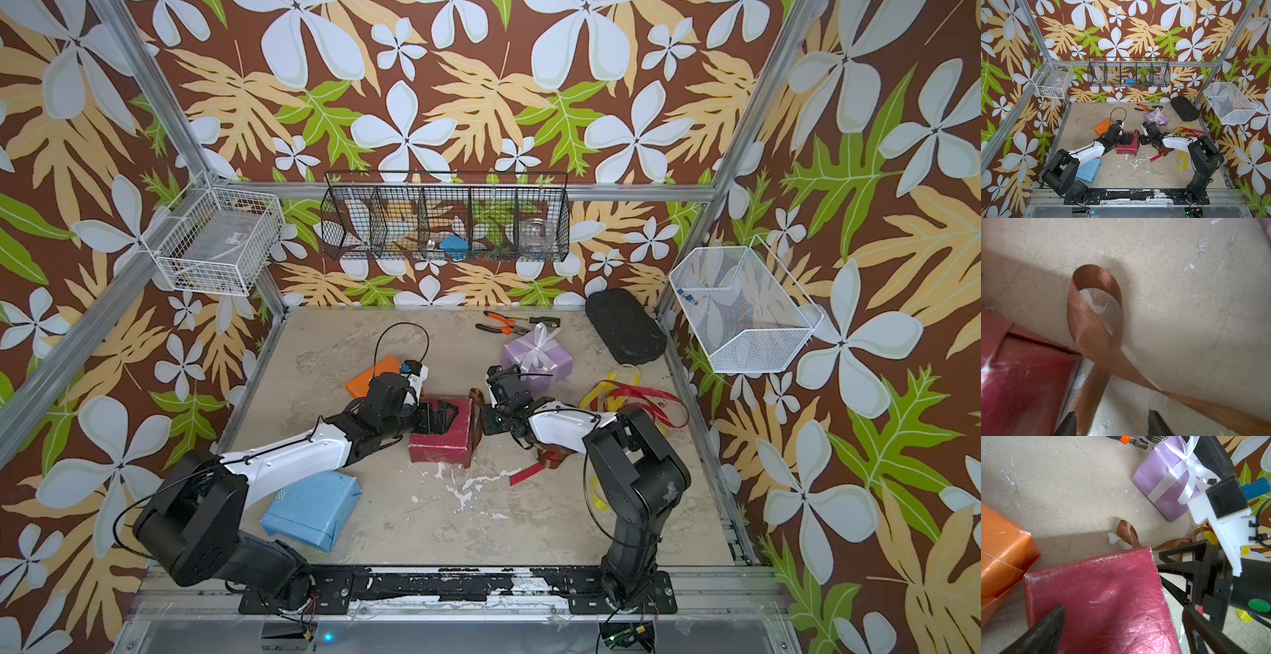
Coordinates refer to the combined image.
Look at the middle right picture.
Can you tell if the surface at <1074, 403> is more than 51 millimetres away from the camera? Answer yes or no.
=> Yes.
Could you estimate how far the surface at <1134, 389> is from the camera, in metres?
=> It's roughly 0.118 metres from the lens.
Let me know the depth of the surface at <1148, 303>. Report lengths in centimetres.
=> Maybe 12.5 centimetres.
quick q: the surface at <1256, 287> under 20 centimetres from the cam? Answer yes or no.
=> Yes.
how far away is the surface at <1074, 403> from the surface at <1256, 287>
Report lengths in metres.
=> The distance is about 0.150 metres.
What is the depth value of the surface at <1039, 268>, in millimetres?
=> That's 140 millimetres.
